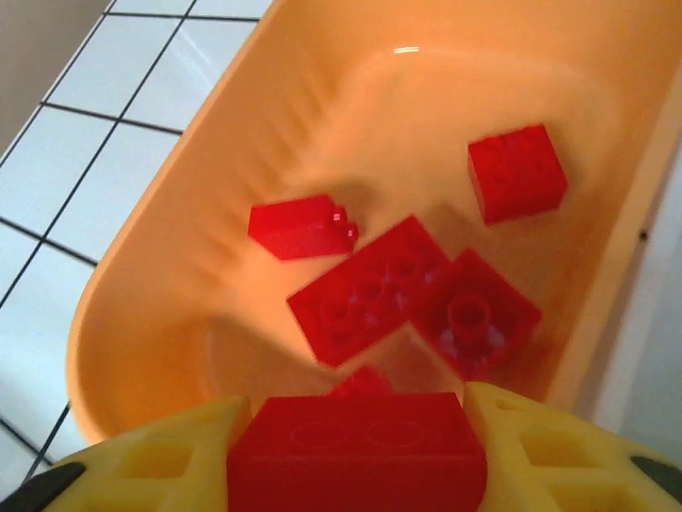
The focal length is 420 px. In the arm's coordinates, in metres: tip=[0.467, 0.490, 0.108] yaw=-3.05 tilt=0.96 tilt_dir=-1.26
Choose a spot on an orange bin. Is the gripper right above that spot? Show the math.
Orange bin: pixel (160, 277)
Spot straight below the gripper: (349, 416)
Gap right in the image ≈ -0.096 m
Gap up in the image ≈ 0.064 m
Image right, in the arm's axes = (cos(yaw), sin(yaw)) = (cos(-3.05), sin(-3.05)) = (-0.996, -0.091)
Image up, in the arm's axes = (-sin(yaw), cos(yaw)) = (0.091, -0.996)
Move = gap right * image right + gap up * image up = -0.096 * (-0.996, -0.091) + 0.064 * (0.091, -0.996) = (0.101, -0.055) m
Goal = tip + move = (0.467, 0.490) + (0.101, -0.055) = (0.568, 0.435) m
Length of the move = sqrt(0.101^2 + (-0.055)^2) = 0.115 m
Lined up (within 0.02 m)? 0.115 >= 0.02, so no
